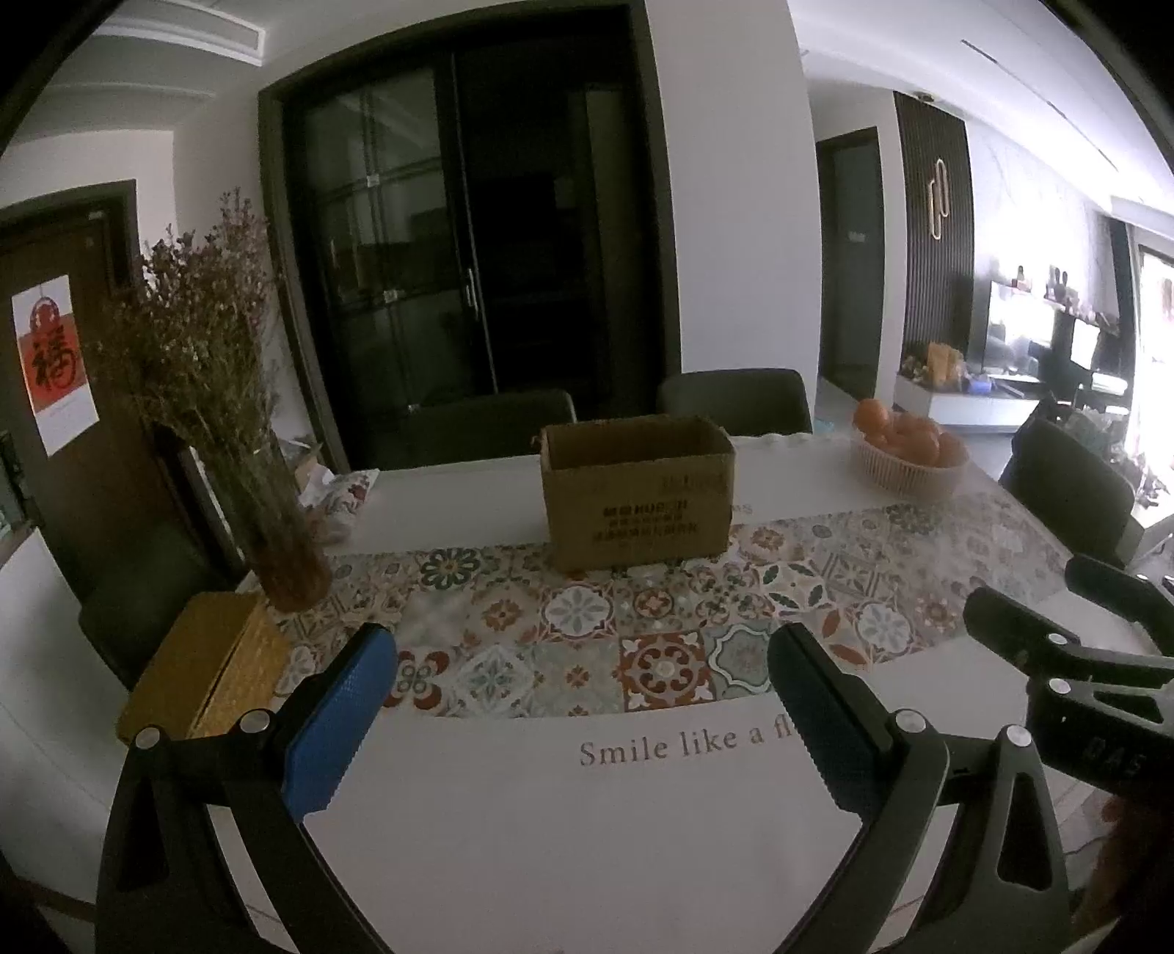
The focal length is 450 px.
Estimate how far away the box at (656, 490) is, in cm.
54.6
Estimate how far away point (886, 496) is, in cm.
66.1
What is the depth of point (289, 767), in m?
0.058
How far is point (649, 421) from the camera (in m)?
0.638
